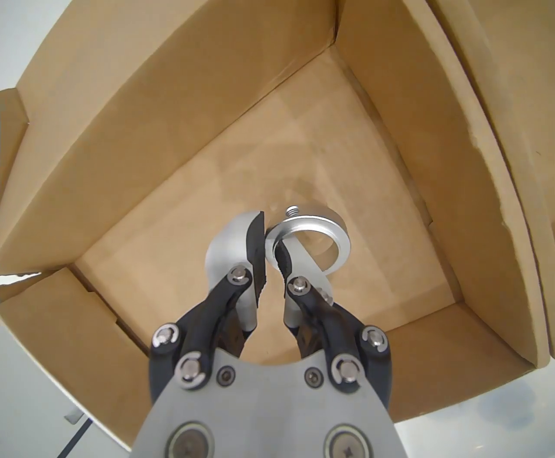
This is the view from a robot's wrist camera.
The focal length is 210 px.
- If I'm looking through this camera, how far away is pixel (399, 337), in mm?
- About 160 mm
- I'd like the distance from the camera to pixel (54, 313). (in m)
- About 0.171 m
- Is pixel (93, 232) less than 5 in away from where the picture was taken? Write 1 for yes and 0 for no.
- 0
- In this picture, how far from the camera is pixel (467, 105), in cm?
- About 6.5 cm
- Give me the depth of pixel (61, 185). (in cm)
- About 11.1 cm
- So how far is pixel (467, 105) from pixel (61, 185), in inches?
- About 7.6 in
